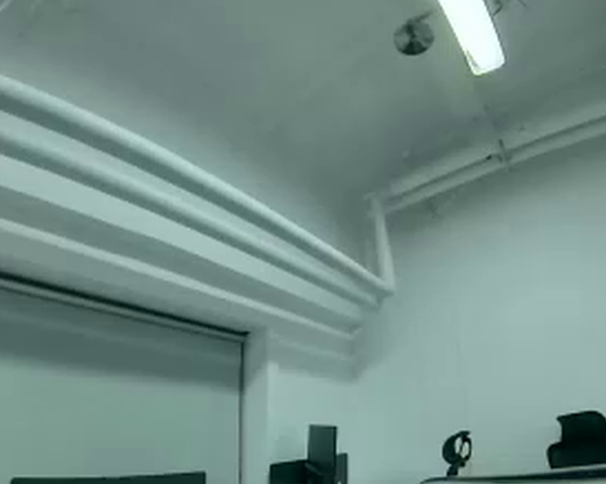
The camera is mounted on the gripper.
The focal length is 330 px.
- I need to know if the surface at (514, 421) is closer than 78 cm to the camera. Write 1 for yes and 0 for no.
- 0
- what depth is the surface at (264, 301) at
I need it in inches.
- 78.0 in.
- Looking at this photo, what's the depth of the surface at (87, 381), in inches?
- 45.5 in.
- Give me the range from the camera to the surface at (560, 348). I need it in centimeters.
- 174.7 cm.
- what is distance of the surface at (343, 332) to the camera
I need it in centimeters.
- 253.9 cm.
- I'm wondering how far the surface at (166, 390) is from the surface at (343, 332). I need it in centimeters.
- 149.2 cm.
